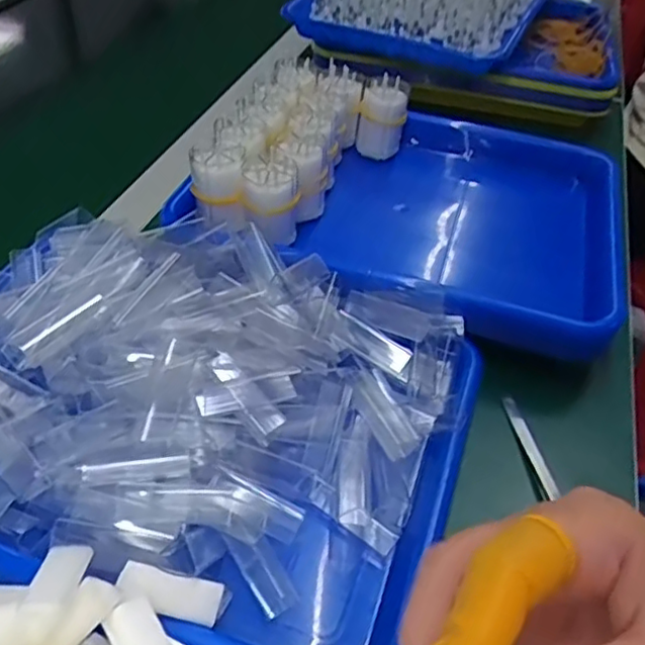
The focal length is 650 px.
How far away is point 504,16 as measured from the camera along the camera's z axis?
810 mm

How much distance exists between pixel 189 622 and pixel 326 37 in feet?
2.193

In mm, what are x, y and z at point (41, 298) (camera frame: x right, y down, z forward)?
(-172, -15, 399)

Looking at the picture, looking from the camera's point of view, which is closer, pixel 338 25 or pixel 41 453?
pixel 41 453

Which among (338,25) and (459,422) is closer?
(459,422)

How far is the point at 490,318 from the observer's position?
43.6 centimetres

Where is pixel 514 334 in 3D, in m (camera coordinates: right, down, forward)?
(0.129, 0.008, 0.439)

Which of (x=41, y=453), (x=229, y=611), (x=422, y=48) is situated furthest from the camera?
(x=422, y=48)

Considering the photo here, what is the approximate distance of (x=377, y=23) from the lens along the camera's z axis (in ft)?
2.390

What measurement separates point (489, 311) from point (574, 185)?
0.790 ft

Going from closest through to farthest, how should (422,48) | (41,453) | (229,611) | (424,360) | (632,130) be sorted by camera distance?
(229,611), (41,453), (424,360), (422,48), (632,130)

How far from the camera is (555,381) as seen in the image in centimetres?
44.4

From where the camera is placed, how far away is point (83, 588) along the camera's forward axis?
0.260 meters

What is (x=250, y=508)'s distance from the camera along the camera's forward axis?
1.108 ft

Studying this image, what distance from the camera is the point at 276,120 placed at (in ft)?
1.750

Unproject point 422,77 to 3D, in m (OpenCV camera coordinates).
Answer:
(0.117, -0.289, 0.766)

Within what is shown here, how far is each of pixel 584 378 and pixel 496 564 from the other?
0.985 ft

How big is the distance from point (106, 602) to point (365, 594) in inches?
5.12

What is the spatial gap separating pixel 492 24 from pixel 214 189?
48.6 cm

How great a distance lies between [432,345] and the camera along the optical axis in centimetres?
43.5

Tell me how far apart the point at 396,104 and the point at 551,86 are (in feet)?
0.771

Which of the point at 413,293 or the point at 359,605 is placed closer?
the point at 359,605

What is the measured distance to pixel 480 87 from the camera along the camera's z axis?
73.7cm
